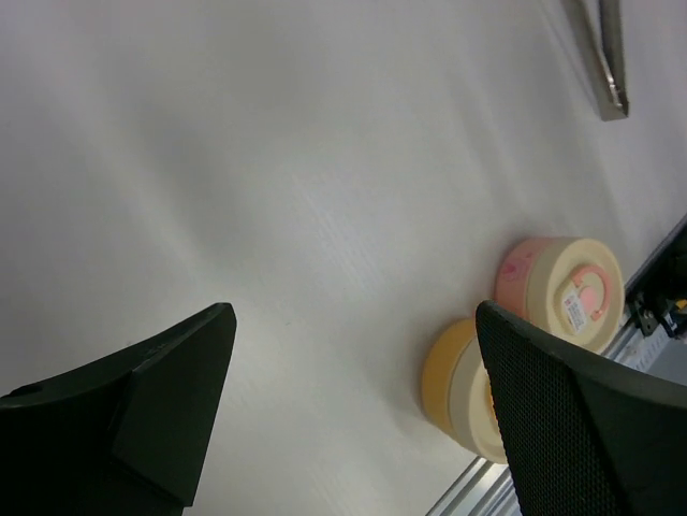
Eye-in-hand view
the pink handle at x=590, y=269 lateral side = right
